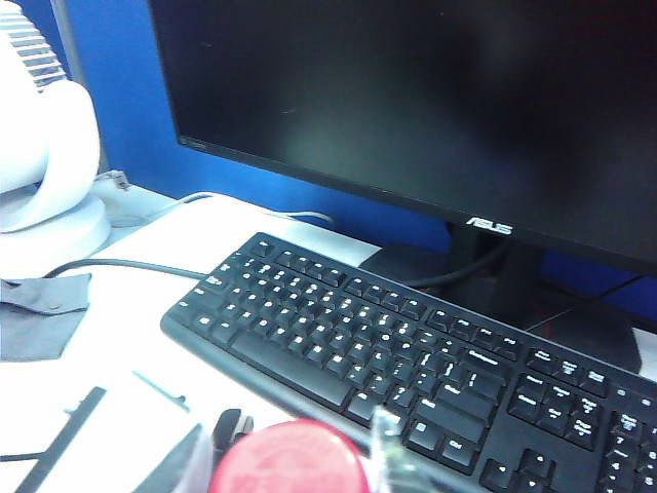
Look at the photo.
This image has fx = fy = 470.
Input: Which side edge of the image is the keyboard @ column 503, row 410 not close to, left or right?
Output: left
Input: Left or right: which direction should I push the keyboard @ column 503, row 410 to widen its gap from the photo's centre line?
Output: right
